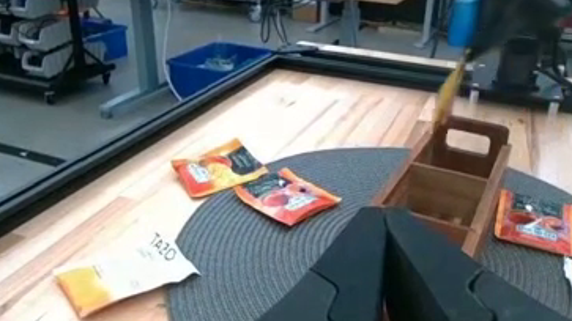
Q: What depth would a depth sensor at the camera report for point (117, 22)?
Options: 13.87m | 1.74m | 3.47m | 6.94m
A: 3.47m
Q: What distance is there between point (11, 8) and point (364, 147)?
Options: 12.54m | 26.88m | 2.73m | 5.85m
A: 2.73m
Q: Point (150, 51) vs point (364, 147): how much deeper into the scene is the first?
Options: 2.42m | 1.25m
A: 2.42m
Q: How far into the scene is point (33, 19), counting from the camera?
Options: 12.79m | 2.78m | 1.30m | 5.96m
A: 2.78m
Q: What's the range from the camera to point (342, 173)?
Options: 0.08m | 0.27m | 0.15m | 0.50m
A: 0.50m
Q: What's the z-distance of point (180, 304) from the camera?
Options: 0.50m | 0.34m
A: 0.34m
